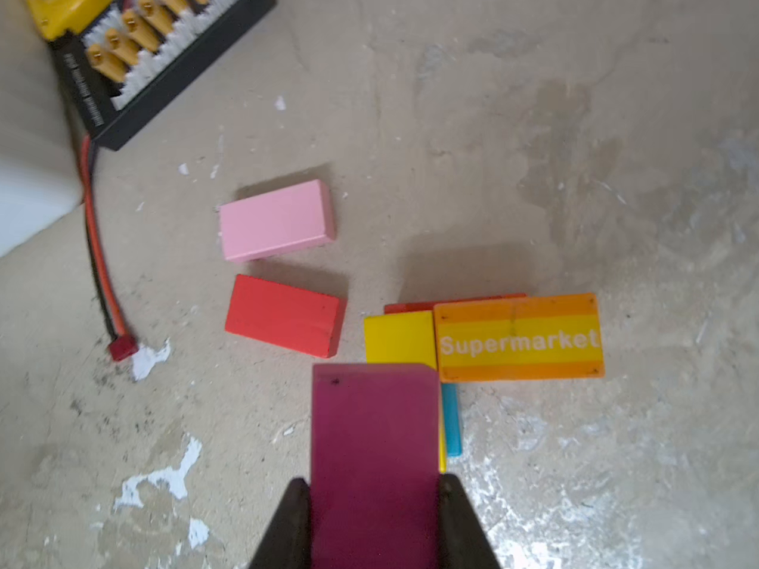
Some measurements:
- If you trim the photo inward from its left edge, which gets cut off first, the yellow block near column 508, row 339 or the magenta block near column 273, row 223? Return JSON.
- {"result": "the magenta block"}
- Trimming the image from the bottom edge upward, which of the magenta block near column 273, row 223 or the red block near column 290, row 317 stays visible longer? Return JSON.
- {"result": "the magenta block"}
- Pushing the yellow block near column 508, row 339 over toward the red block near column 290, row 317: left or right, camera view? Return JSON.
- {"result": "left"}
